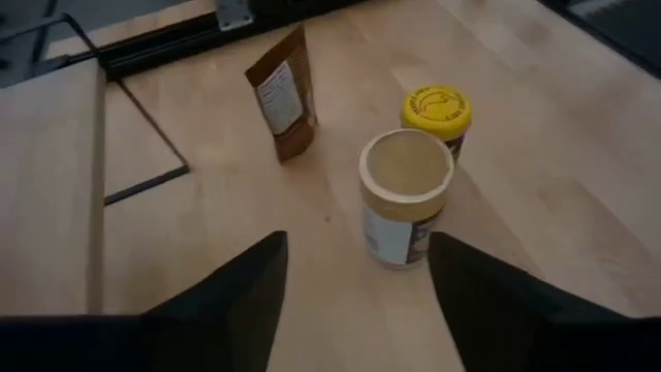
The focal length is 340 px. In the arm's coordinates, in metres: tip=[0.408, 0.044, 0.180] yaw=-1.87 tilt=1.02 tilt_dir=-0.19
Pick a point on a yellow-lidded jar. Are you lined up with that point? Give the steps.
Yellow-lidded jar: pixel (437, 106)
Going straight down, the gripper lands at: (387, 359)
Gap right in the picture ≈ 0.053 m
Gap up in the picture ≈ 0.137 m
Picture right, in the arm's axes = (cos(yaw), sin(yaw)) = (cos(-1.87), sin(-1.87)) = (-0.295, -0.956)
Picture up, in the arm's axes = (-sin(yaw), cos(yaw)) = (0.956, -0.295)
Move = gap right × picture right + gap up × picture up = 0.053 × (-0.295, -0.956) + 0.137 × (0.956, -0.295) = (0.115, -0.091) m
New position = tip + move = (0.408, 0.044) + (0.115, -0.091) = (0.523, -0.047) m
Distance to move = √(0.115² + (-0.091)²) = 0.147 m
Lined up (within 0.02 m)? 0.147 ≥ 0.02, so no
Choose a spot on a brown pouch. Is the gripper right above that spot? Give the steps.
Brown pouch: pixel (279, 75)
Going straight down, the gripper lands at: (387, 359)
Gap right in the picture ≈ -0.069 m
Gap up in the picture ≈ 0.204 m
Picture right, in the arm's axes = (cos(yaw), sin(yaw)) = (cos(-1.87), sin(-1.87)) = (-0.295, -0.956)
Picture up, in the arm's axes = (-sin(yaw), cos(yaw)) = (0.956, -0.295)
Move = gap right × picture right + gap up × picture up = -0.069 × (-0.295, -0.956) + 0.204 × (0.956, -0.295) = (0.215, 0.006) m
New position = tip + move = (0.408, 0.044) + (0.215, 0.006) = (0.623, 0.050) m
Distance to move = √(0.215² + 0.006²) = 0.215 m
Lined up (within 0.02 m)? 0.215 ≥ 0.02, so no
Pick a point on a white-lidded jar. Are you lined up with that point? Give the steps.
White-lidded jar: pixel (407, 163)
Going straight down, the gripper lands at: (387, 359)
Gap right in the picture ≈ 0.027 m
Gap up in the picture ≈ 0.096 m
Picture right, in the arm's axes = (cos(yaw), sin(yaw)) = (cos(-1.87), sin(-1.87)) = (-0.295, -0.956)
Picture up, in the arm's axes = (-sin(yaw), cos(yaw)) = (0.956, -0.295)
Move = gap right × picture right + gap up × picture up = 0.027 × (-0.295, -0.956) + 0.096 × (0.956, -0.295) = (0.084, -0.054) m
New position = tip + move = (0.408, 0.044) + (0.084, -0.054) = (0.492, -0.010) m
Distance to move = √(0.084² + (-0.054)²) = 0.100 m
Lined up (within 0.02 m)? 0.100 ≥ 0.02, so no
